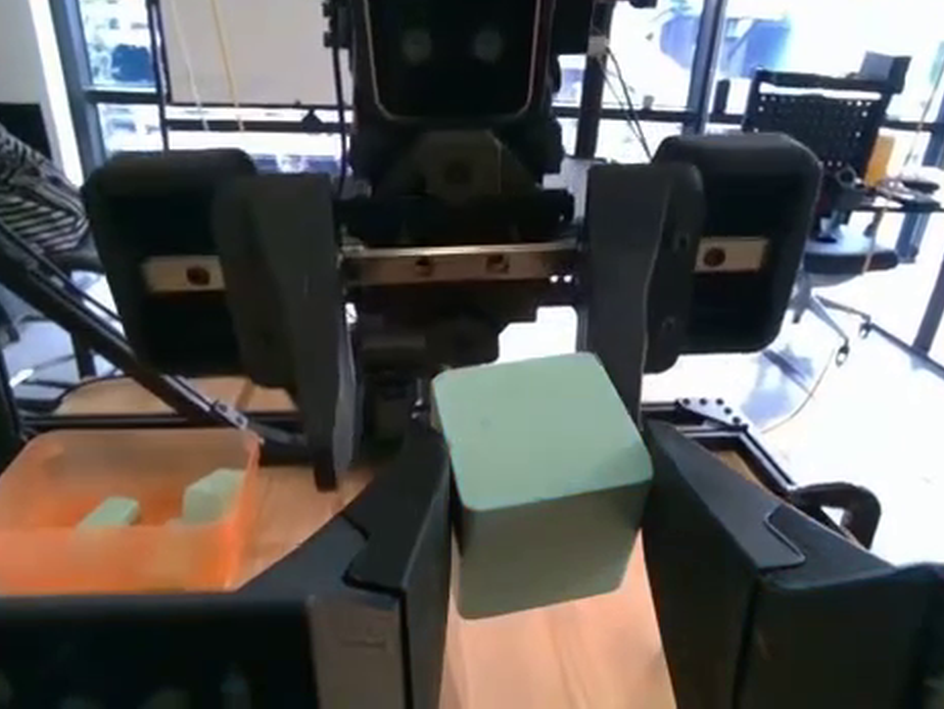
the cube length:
1.6 inches.
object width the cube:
1.1 inches.
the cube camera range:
3.5 inches.
